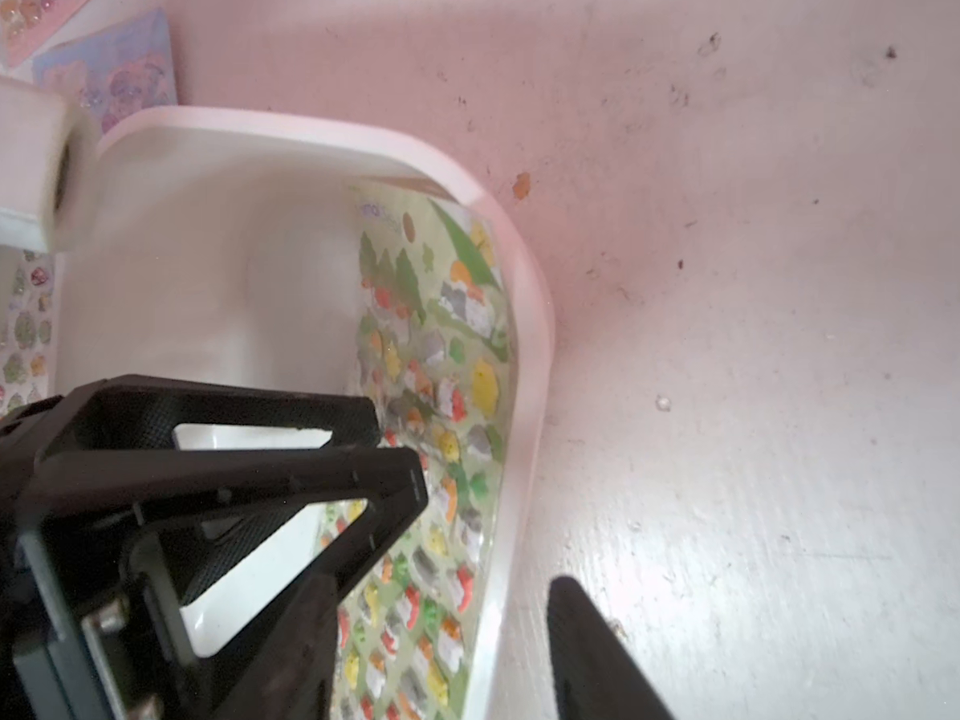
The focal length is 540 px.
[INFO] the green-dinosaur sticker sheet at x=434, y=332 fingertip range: 7.8 centimeters
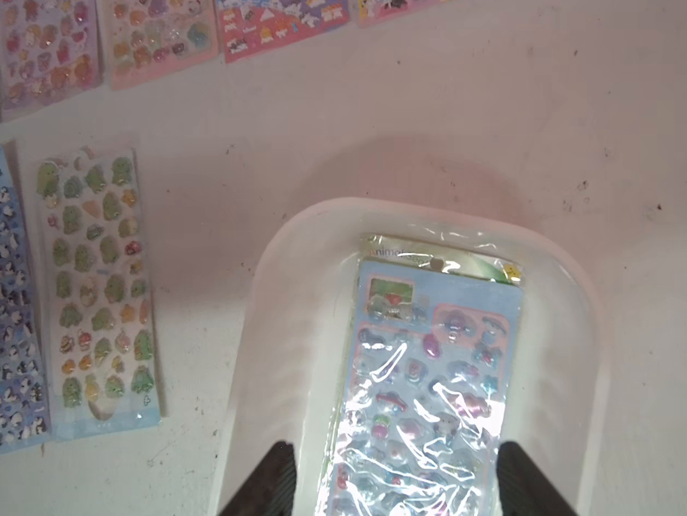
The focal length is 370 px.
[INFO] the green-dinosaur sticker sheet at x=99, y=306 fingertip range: 28.5 centimeters
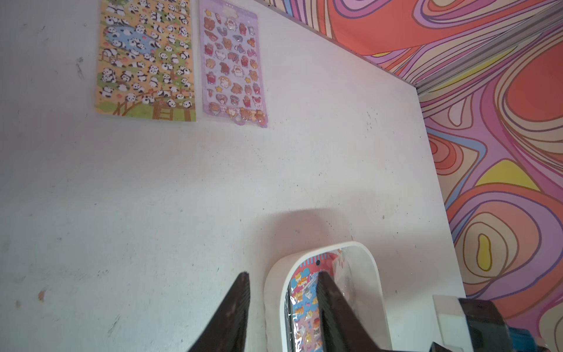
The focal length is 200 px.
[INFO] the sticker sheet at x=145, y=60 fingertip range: 28.2 centimeters
